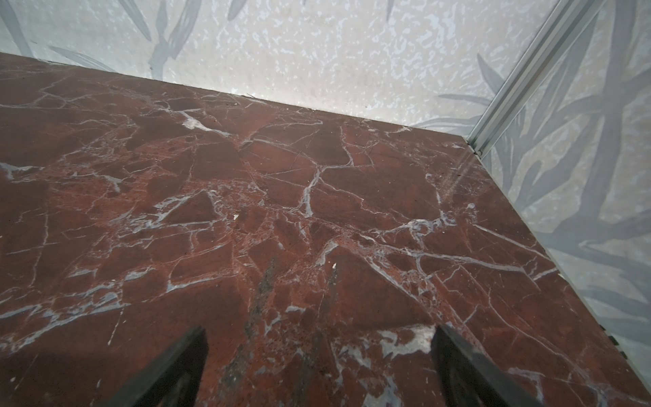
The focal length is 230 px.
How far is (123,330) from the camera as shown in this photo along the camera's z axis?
14.7 cm

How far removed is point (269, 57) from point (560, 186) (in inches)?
18.50

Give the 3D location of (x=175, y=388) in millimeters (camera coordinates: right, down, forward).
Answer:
(-46, 57, 75)

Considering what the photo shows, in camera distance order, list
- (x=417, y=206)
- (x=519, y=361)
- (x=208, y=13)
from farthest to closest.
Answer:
(x=208, y=13), (x=417, y=206), (x=519, y=361)

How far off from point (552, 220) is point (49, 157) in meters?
0.612

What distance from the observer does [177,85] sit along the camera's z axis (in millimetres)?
366

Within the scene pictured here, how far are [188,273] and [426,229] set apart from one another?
23.2 centimetres

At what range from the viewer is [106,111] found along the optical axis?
0.964 ft

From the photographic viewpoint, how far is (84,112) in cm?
28.5

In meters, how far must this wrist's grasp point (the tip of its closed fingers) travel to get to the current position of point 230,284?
0.106

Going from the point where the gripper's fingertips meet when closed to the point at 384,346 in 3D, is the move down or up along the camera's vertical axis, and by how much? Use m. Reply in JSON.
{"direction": "down", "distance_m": 0.046}

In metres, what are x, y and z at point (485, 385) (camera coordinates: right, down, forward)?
(0.048, 0.048, 0.065)

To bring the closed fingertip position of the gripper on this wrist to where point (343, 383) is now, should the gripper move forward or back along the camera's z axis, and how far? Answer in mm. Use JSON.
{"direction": "forward", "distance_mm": 53}

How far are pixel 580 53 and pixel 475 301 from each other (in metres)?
0.369

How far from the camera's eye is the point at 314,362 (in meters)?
0.153

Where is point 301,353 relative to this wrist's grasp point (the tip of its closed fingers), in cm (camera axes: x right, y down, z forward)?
(-1.0, 4.4, 6.1)

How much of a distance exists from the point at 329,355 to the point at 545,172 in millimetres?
405

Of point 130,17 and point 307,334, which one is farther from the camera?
point 130,17

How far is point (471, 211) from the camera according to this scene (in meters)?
0.284

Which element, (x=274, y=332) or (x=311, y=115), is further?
(x=311, y=115)

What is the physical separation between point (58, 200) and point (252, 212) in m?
0.164

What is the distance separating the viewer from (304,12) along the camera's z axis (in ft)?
1.119

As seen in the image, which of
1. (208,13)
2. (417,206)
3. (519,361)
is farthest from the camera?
(208,13)

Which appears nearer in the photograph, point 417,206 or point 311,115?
point 417,206

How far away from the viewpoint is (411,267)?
215mm

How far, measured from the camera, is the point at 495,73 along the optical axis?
0.388m

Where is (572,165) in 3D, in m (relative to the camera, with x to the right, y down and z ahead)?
(0.344, -0.051, 0.308)
